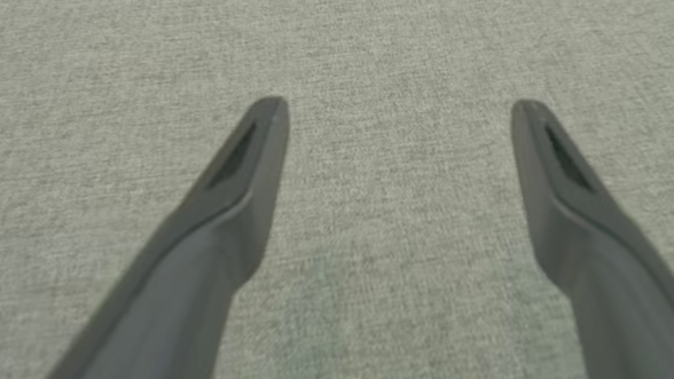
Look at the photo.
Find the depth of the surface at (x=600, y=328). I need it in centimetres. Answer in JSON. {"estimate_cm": 7.3}
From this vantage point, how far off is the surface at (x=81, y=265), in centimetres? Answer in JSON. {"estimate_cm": 14.3}
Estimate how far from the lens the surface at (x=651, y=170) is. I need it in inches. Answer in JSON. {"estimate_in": 5.7}
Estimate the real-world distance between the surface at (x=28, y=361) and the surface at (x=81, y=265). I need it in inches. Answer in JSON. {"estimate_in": 0.9}
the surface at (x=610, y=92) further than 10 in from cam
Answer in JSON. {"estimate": false}
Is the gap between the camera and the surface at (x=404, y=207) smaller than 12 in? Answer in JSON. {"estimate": true}
